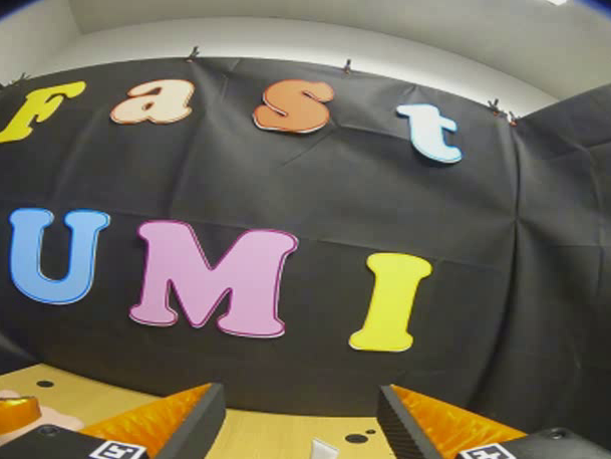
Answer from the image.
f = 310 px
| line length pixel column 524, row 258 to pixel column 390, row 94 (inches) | 26.7 |
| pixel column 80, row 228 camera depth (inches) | 24.8 |
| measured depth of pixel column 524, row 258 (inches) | 28.7 |
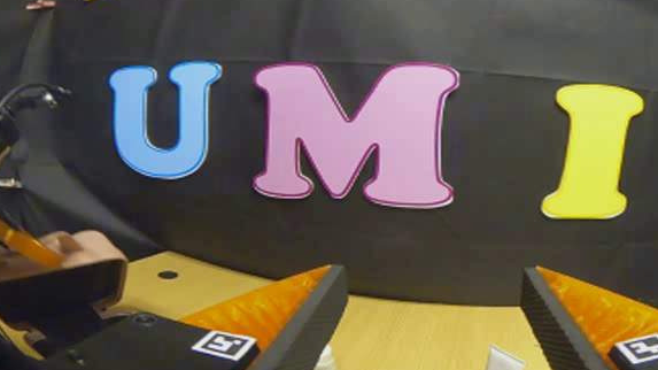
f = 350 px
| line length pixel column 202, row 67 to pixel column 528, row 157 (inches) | 27.5 |
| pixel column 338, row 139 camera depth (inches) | 24.6 |
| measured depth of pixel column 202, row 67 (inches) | 27.2 |
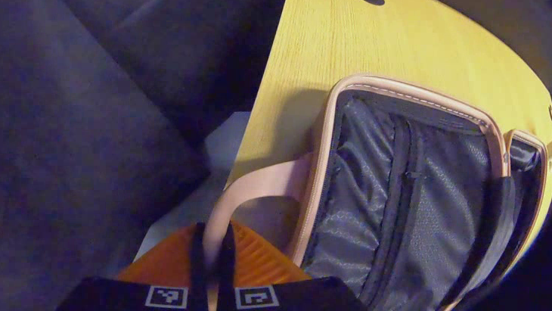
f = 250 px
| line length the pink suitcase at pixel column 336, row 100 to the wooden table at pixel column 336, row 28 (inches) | 8.2 |
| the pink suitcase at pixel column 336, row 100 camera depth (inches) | 6.4 |
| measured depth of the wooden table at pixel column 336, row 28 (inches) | 11.7 |
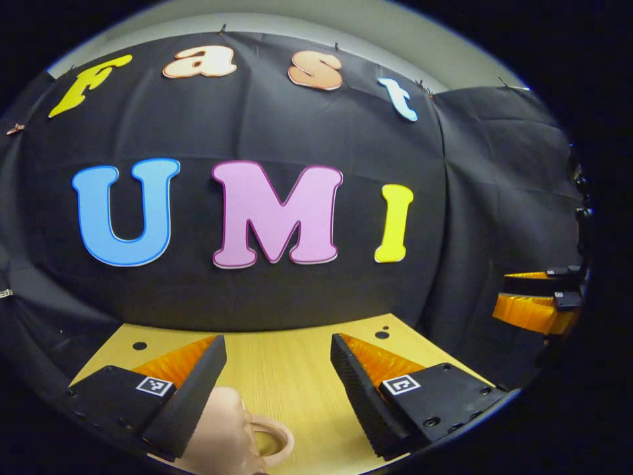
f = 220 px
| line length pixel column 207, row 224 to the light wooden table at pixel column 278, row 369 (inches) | 19.9 |
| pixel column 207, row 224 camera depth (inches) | 19.6 |
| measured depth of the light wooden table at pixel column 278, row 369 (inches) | 19.5 |
